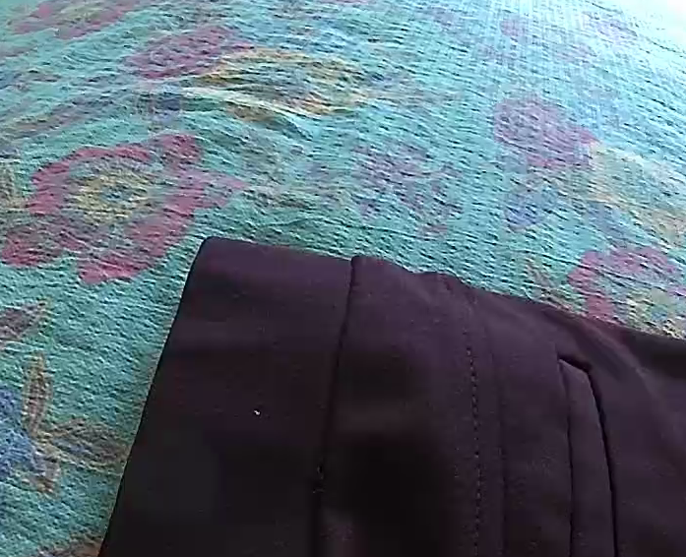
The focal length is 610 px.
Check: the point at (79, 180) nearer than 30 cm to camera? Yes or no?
yes
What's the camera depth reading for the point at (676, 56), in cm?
43.6 cm or so.
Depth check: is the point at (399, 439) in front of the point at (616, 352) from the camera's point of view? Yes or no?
yes
